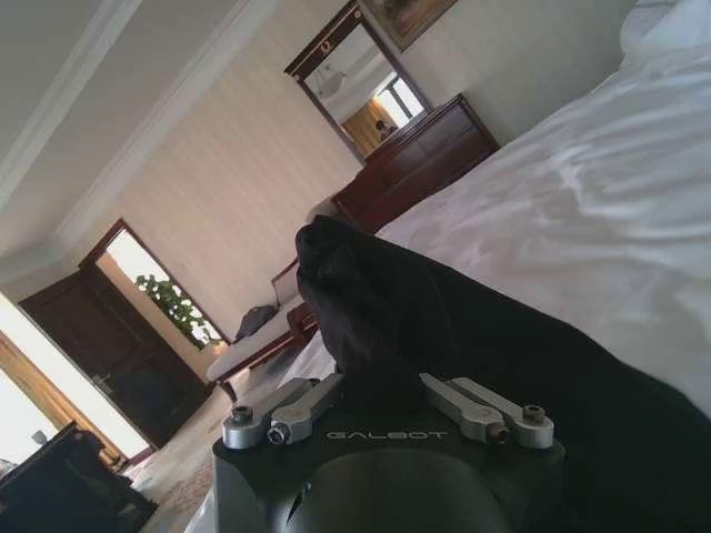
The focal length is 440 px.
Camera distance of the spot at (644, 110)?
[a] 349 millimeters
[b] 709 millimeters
b
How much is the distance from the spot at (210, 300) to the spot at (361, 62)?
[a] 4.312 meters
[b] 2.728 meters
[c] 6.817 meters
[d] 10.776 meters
b
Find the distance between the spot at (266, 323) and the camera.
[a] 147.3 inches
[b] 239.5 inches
a
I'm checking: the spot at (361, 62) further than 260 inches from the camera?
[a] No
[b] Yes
a
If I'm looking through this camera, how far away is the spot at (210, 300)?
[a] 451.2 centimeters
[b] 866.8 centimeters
a
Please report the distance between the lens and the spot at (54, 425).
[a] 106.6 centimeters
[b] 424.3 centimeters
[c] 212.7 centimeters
b
